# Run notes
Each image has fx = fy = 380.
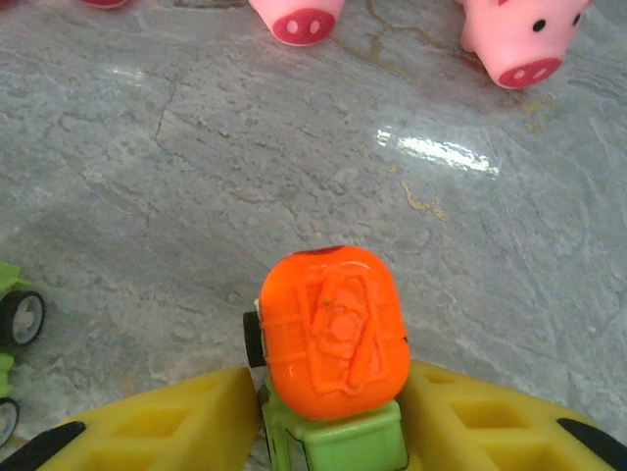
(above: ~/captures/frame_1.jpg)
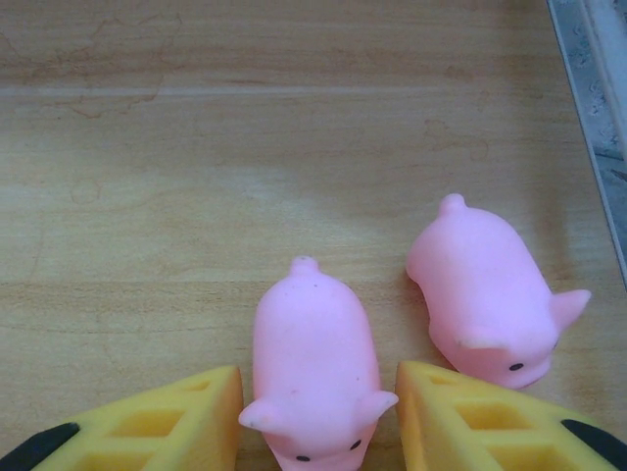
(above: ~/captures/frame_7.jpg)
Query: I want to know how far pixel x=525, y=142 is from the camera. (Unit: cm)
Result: Maybe 13.0 cm.
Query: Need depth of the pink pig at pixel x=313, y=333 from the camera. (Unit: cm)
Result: 7.7 cm or so.
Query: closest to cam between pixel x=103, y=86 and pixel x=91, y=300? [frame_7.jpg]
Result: Pretty sure it's pixel x=91, y=300.
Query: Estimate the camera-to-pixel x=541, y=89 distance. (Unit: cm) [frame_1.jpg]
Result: It's roughly 12.0 cm from the lens.
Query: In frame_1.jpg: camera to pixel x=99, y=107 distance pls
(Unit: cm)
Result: The depth is 10.8 cm.
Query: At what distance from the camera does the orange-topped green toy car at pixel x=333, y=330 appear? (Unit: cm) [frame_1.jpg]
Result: Its depth is about 6.3 cm.
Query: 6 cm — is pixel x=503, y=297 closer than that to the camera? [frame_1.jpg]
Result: no
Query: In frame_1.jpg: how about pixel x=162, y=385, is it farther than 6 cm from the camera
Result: yes
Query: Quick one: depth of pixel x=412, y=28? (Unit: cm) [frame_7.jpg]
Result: Its depth is about 14.7 cm.
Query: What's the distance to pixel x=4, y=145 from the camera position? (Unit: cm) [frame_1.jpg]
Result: I'd say 10.4 cm.
